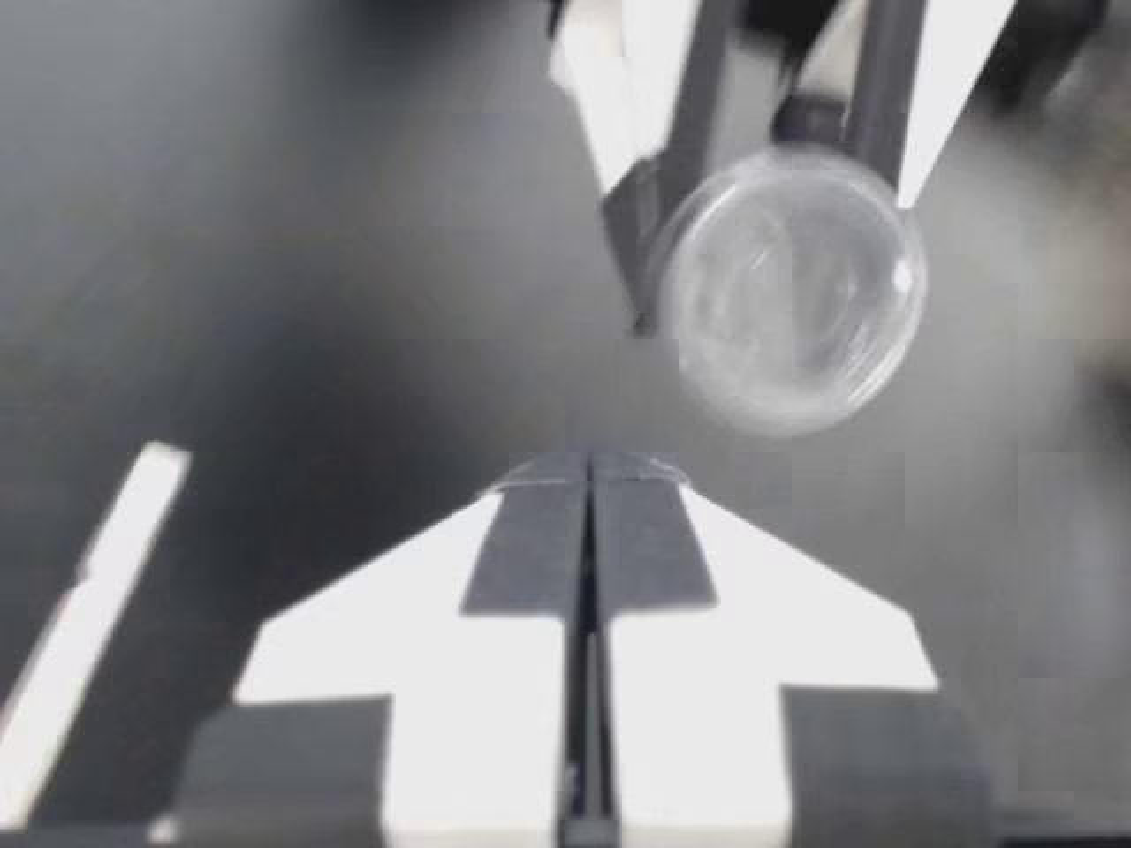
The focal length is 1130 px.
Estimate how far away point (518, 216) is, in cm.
34.7
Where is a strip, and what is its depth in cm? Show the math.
Pixel: (89, 610)
Endpoints: (48, 620), (104, 646)
Size in pixels = √((104 − 48)² + (646 − 620)²) = 62 px
Physical size ≈ 1.1 cm
Depth = focal length × physical size / size in pixels = 1130 × 1.1 / 62 = 20.0 cm
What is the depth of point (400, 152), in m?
0.336
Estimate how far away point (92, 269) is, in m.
0.261
